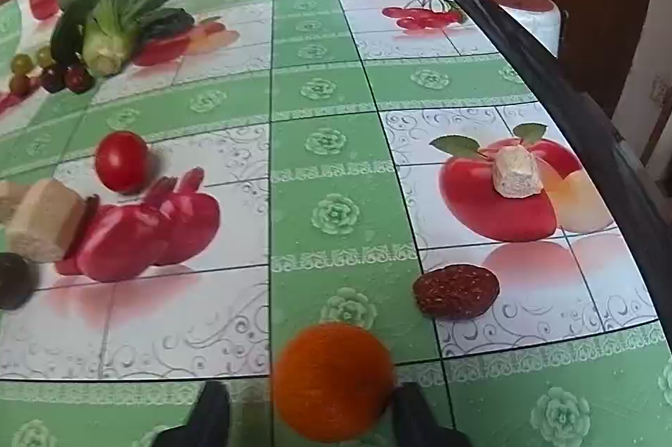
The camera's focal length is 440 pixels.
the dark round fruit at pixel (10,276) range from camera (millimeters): 162
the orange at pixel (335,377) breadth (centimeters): 3.2
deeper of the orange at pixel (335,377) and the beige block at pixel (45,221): beige block
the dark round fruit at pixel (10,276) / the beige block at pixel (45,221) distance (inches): 1.2
